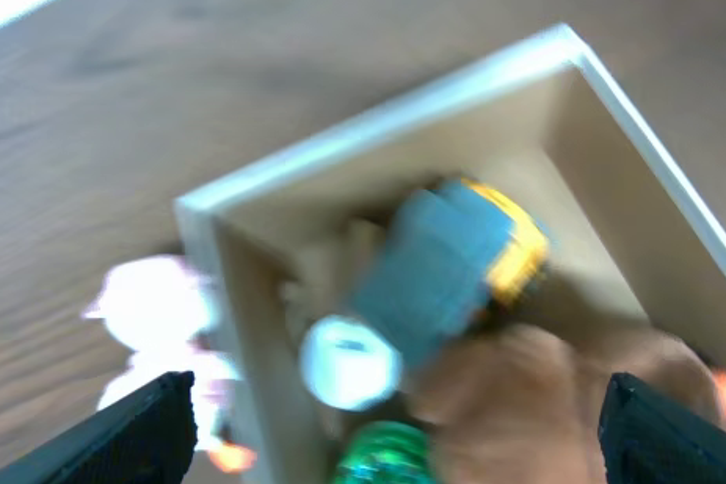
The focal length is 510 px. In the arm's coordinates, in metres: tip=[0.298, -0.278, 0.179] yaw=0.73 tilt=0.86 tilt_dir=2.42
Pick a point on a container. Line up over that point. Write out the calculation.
Container: pixel (527, 121)
Where the gripper would land: (427, 420)
Gap right in the picture: about 0.055 m
Gap up in the picture: about 0.150 m
Picture right, in the arm's axes = (cos(yaw), sin(yaw)) = (cos(0.73), sin(0.73)) = (0.745, 0.667)
Picture up, in the arm's axes = (-sin(yaw), cos(yaw)) = (-0.667, 0.745)
Move = gap right * picture right + gap up * picture up = 0.055 * (0.745, 0.667) + 0.150 * (-0.667, 0.745) = (-0.059, 0.148) m
Goal = tip + move = (0.298, -0.278) + (-0.059, 0.148) = (0.239, -0.130) m
Distance to move = sqrt((-0.059)^2 + 0.148^2) = 0.159 m
Lined up before moving (within 0.02 m)? 0.159 >= 0.02, so no
